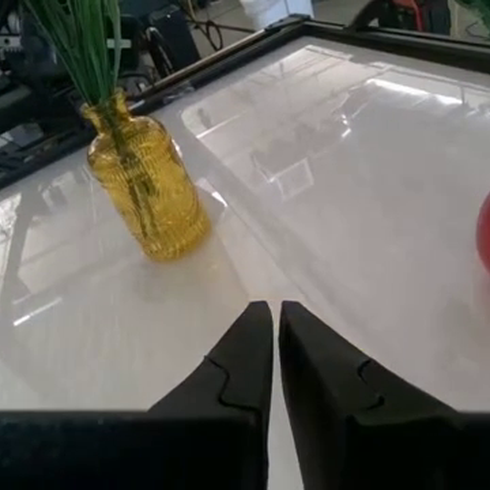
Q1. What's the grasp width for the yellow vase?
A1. 5.8 centimetres

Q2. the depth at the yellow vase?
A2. 30.0 centimetres

